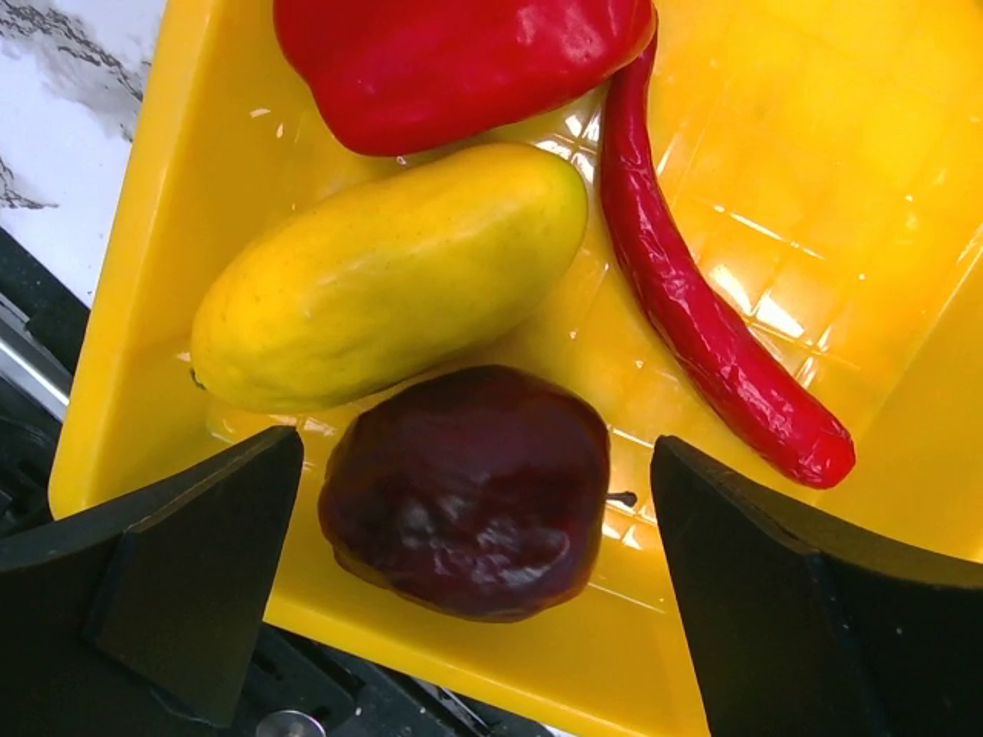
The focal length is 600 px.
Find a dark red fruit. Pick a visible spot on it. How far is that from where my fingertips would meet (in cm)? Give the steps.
Where the fingertips would meet: at (469, 451), depth ≈ 14.9 cm
Dark red fruit: at (466, 487), depth ≈ 15.0 cm
Ahead = object depth − fingertip depth = 15.0 − 14.9 = 0.1 cm
Right of the fingertips ≈ -0.1 cm
Down from the fingertips ≈ 0.9 cm
Straight-line distance = √(ahead² + right² + down²) = √(0.1² + (-0.1)² + 0.9²) = 0.9 cm
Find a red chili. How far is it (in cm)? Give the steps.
Position in the image: (745, 384)
Edge pixels: (608, 93), (798, 480)
Span in the image = √((798 − 608)² + (480 − 93)²) = 431 px
True span ≈ 13.5 cm
Distance from the camera = focal length × true span / span in the image = 600 × 13.5 / 431 = 18.8 cm
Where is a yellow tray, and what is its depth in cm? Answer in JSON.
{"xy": [817, 129], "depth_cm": 18.7}
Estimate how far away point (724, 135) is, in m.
0.188
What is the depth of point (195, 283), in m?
0.168
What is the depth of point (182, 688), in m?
0.095
